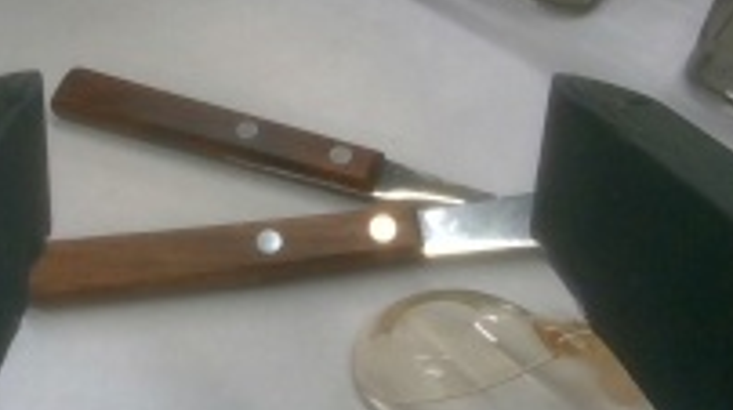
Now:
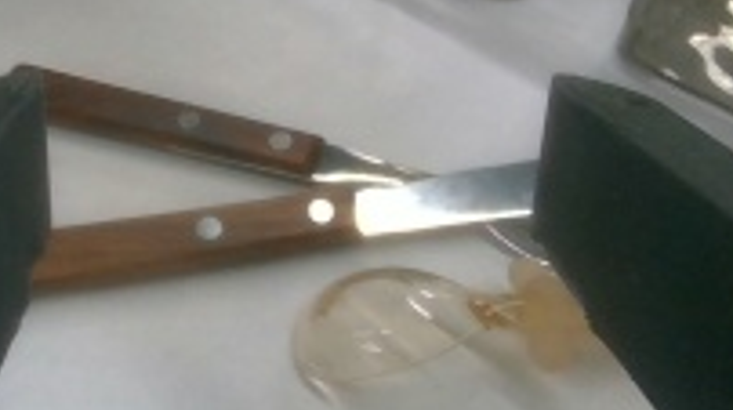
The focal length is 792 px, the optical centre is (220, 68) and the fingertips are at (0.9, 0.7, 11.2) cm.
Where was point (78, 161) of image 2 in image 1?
[134, 168]
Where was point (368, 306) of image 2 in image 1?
[431, 328]
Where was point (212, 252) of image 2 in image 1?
[272, 266]
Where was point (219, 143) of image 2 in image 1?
[278, 155]
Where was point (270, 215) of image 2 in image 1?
[330, 231]
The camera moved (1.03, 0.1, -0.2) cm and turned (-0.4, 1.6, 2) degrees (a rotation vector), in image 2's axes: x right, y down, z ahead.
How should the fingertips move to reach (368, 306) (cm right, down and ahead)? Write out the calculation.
Same point in image 1: (431, 328)
Lens distortion: small
With the camera's turn undone = (431, 328) rotated by (0.4, -1.6, -2) degrees = (416, 313)
Shift in x = 416 - 368 = 48 px
Pixels from centre = 416 - 220 = 196 px
Depth = (focal length × move right - pixels from centre × move ahead) / shift = (792 × 1.03 - 196 × (-0.2)) / 48 = (815.76 - (-39.2)) / 48 = 854.96 / 48 = 17.8 cm
Right of the camera = (x - centre x) × depth / focal length = (368 - 220) × 17.8 / 792 = 3.3 cm
Down from the camera = (y - centre y) × depth / focal length = (306 - 68) × 17.8 / 792 = 5.3 cm
Offset = (right, down, depth) - fingertips = (3.3, 5.3, 17.8) - (0.9, 0.7, 11.2) = (2.4, 4.6, 6.6) cm
If I closed now, would that point be between the fingertips? no
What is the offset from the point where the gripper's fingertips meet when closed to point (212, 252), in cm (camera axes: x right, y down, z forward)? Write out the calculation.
Same point in image 1: (272, 266)
Lens distortion: small
With the camera's turn undone = (272, 266) rotated by (0.4, -1.6, -2) degrees = (257, 258)
Shift in x = 257 - 212 = 45 px
Pixels from centre = 257 - 220 = 37 px
Depth = (focal length × move right - pixels from centre × move ahead) / shift = (792 × 1.03 - 37 × (-0.2)) / 45 = (815.76 - (-7.4)) / 45 = 823.16 / 45 = 18.3 cm
Right of the camera = (x - centre x) × depth / focal length = (212 - 220) × 18.3 / 792 = -0.2 cm
Down from the camera = (y - centre y) × depth / focal length = (252 - 68) × 18.3 / 792 = 4.3 cm
Offset = (right, down, depth) - fingertips = (-0.2, 4.3, 18.3) - (0.9, 0.7, 11.2) = (-1.1, 3.6, 7.1) cm
If I closed now, would that point be between the fingertips? no
